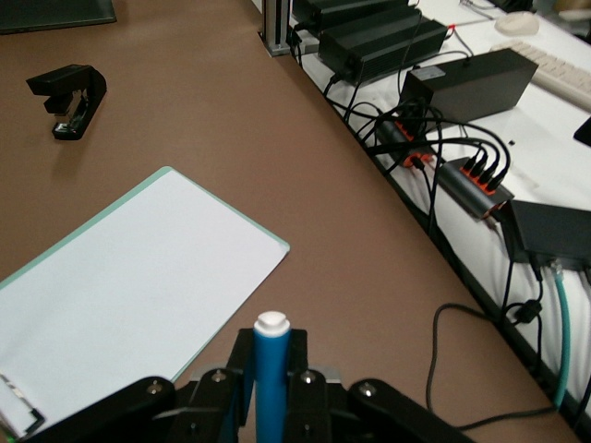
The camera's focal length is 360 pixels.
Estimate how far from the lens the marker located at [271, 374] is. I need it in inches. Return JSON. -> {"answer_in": 5.7}
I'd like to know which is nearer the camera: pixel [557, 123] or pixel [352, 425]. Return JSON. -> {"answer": "pixel [352, 425]"}
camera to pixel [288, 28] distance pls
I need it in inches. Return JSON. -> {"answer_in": 28.1}
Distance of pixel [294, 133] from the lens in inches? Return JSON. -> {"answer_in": 22.3}
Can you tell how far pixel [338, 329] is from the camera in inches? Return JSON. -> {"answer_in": 15.1}
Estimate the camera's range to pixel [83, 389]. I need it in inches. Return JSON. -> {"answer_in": 12.9}
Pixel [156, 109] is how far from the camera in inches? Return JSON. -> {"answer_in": 22.7}
